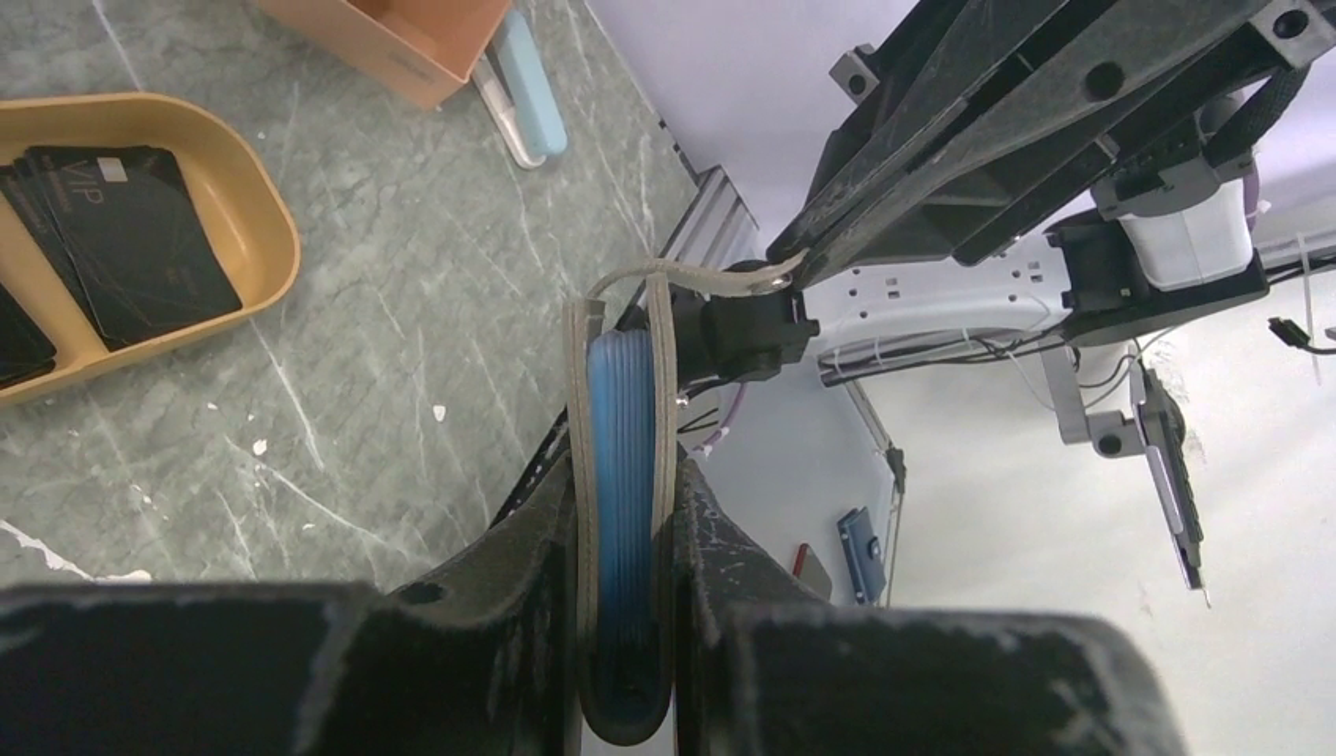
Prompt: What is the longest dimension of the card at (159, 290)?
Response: around 0.09 metres

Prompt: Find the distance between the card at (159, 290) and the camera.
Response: around 0.31 metres

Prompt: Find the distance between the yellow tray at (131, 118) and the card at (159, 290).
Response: around 0.08 metres

